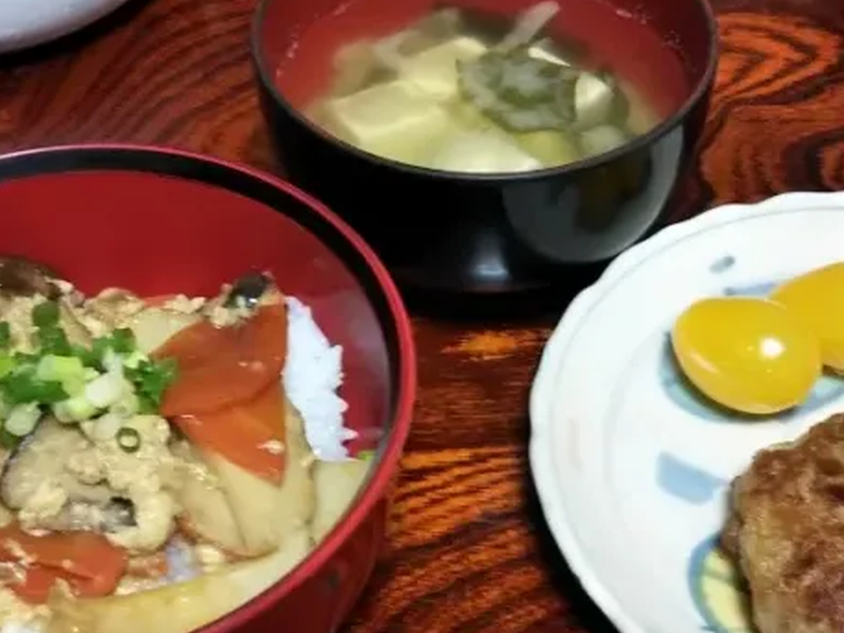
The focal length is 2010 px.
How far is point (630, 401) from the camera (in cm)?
50.8
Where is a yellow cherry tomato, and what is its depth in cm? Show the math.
Pixel: (747, 353)
Opposite edges: (673, 327), (817, 379)
Size in the image = sqrt((817 - 673)^2 + (379 - 327)^2) = 153 px
Physical size: about 3.8 cm
Depth = focal length * physical size / size in the image = 2010 * 3.8 / 153 = 49.9 cm
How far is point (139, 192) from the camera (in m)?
0.493
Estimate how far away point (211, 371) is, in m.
0.471
